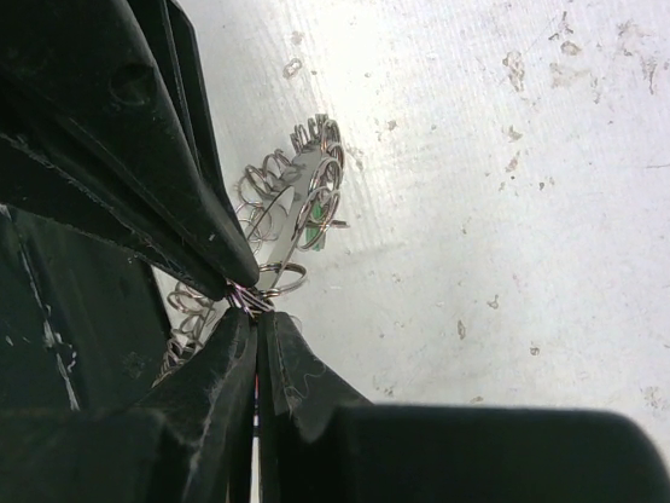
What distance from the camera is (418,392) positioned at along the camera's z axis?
31.0cm

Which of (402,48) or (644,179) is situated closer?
(402,48)

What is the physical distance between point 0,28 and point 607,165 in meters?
0.319

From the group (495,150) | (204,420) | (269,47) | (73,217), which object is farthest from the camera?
(495,150)

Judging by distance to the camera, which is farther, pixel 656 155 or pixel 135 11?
pixel 656 155

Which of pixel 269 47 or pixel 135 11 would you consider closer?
pixel 135 11

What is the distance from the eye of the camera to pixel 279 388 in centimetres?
8.6

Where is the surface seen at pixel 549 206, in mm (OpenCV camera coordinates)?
(119, -26, 312)

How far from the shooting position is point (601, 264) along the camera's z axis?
0.319m

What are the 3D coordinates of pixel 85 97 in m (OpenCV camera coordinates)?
(-0.042, -0.026, 0.083)

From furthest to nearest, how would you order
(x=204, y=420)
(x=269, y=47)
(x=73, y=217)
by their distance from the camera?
(x=269, y=47) > (x=73, y=217) > (x=204, y=420)

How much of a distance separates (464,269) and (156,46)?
22.8 centimetres

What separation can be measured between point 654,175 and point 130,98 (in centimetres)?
31.5

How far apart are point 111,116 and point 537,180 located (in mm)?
268

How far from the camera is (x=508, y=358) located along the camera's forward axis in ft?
1.037

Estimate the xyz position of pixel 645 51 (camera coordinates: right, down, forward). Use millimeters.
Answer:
(170, -111, 312)

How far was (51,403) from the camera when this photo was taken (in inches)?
11.04

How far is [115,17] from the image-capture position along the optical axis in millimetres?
74

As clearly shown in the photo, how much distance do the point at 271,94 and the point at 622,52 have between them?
0.643 feet

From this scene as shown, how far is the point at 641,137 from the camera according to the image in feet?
1.036

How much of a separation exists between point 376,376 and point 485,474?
0.917ft

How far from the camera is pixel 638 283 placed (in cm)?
32.3

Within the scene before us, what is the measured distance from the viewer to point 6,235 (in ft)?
0.886
